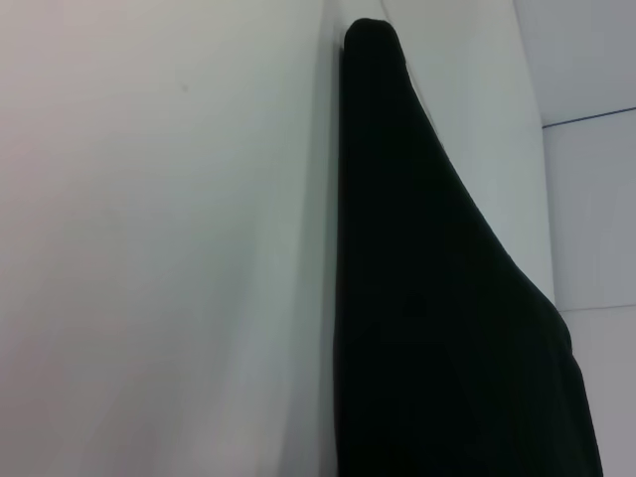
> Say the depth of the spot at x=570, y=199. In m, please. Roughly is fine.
That's 1.03 metres.
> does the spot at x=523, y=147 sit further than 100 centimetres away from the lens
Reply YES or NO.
NO
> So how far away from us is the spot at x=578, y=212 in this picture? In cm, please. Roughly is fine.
I'd estimate 101 centimetres.
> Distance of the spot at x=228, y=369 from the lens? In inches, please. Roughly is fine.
Somewhere near 6 inches.
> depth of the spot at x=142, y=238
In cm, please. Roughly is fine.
Roughly 14 centimetres from the viewpoint.
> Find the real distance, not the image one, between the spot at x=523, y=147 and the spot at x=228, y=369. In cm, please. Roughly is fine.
Around 75 centimetres, point to point.
